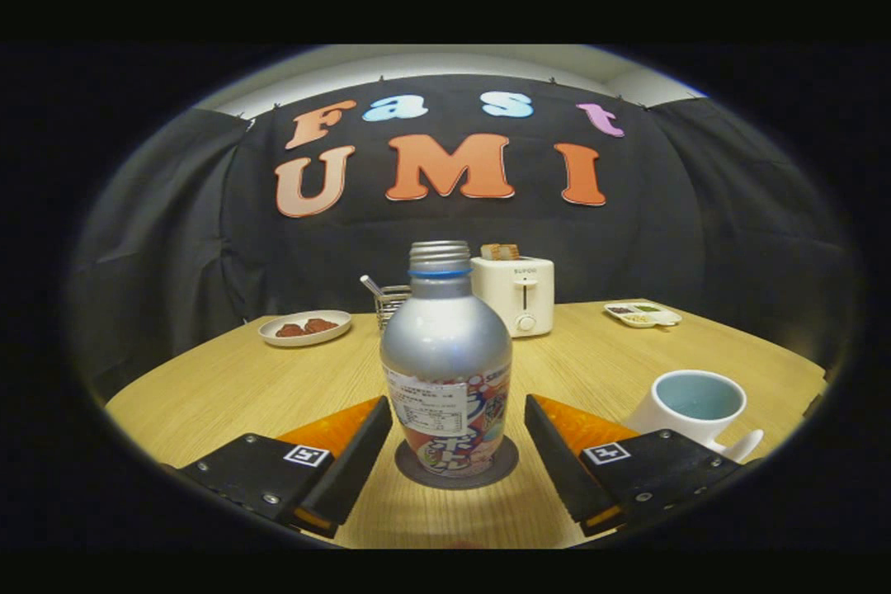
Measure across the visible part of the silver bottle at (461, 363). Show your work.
Actual span ≈ 6.2 cm
Edges: (382, 368), (511, 361)
Apparent span = √((511 − 382)² + (368 − 361)²) = 129 px
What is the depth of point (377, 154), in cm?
66.1
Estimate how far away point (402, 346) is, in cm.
11.8
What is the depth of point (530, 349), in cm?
39.4
